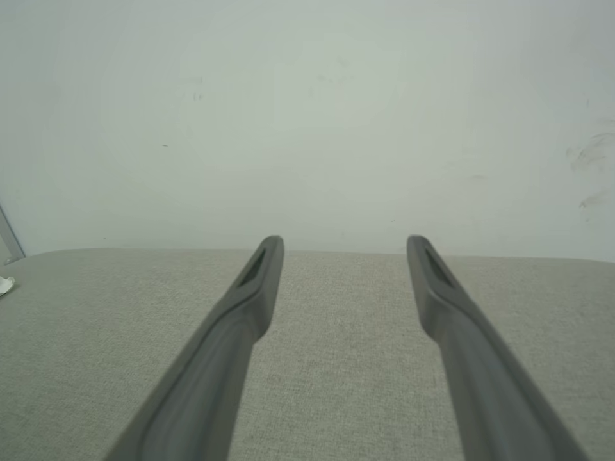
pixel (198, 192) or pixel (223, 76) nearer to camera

Pixel (223, 76).

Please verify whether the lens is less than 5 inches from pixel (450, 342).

Yes.

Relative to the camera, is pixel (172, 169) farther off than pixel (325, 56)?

Yes.

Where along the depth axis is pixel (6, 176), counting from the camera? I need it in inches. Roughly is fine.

35 inches.

